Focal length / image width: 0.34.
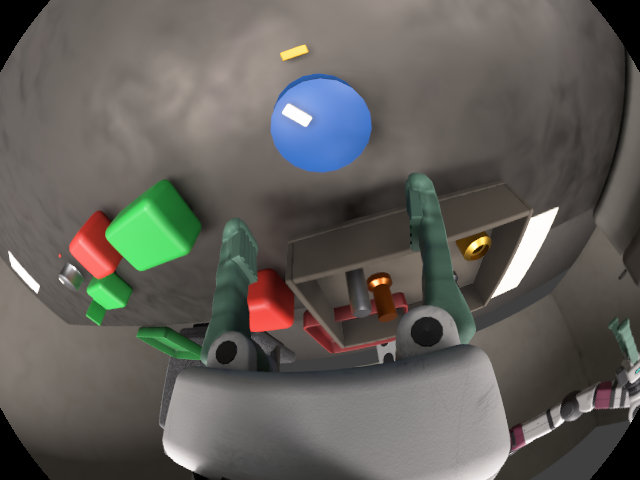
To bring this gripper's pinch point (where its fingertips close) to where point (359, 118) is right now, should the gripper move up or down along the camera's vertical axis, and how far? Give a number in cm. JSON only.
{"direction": "up", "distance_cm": 4.3}

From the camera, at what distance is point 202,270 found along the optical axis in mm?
227

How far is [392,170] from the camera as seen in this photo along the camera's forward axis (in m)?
0.15

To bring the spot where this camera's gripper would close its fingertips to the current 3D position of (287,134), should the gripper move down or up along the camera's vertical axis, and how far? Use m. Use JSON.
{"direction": "up", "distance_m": 0.036}

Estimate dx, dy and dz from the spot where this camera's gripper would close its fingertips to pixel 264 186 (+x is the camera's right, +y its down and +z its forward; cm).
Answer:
(-4.6, -2.4, 2.6)

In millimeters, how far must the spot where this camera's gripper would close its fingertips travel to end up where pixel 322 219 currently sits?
51

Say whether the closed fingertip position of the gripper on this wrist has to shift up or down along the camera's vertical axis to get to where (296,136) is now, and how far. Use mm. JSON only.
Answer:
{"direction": "up", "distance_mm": 35}

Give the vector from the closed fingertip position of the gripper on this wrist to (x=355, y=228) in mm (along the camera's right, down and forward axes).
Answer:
(26, 8, 39)

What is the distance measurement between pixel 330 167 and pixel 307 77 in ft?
0.19

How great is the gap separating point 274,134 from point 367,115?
1.90 inches

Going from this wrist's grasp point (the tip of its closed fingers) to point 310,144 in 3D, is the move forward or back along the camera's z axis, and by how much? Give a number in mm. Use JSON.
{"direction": "back", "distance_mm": 31}

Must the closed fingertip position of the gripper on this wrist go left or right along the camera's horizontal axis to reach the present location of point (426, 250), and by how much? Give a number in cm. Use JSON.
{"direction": "right", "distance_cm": 3.8}

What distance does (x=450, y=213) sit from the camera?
15.0cm

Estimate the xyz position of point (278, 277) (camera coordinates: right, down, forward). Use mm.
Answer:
(-43, 39, 221)

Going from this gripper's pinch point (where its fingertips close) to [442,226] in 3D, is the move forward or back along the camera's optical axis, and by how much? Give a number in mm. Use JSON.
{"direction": "back", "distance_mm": 52}

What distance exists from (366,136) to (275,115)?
0.05 metres

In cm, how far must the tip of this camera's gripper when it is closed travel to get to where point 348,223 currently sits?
5.1

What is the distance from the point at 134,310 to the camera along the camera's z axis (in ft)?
1.03

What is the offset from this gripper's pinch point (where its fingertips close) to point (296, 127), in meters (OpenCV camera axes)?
(-0.015, -0.038, -0.038)

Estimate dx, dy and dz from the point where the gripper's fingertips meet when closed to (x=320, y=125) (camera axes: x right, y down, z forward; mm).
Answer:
(-3, -39, -38)
